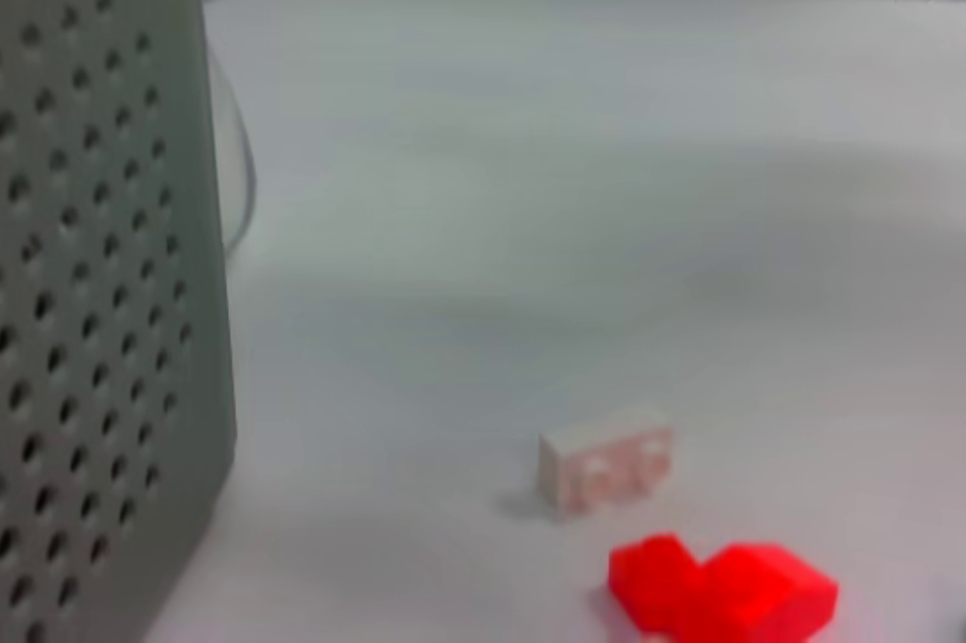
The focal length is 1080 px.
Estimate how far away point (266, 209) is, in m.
0.41
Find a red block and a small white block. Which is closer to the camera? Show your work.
Red block: at (718, 592), depth ≈ 20.9 cm
Small white block: at (604, 461), depth ≈ 25.4 cm
Comparison: 20.9 < 25.4
Answer: red block
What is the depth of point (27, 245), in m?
0.17
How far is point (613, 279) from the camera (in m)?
0.35
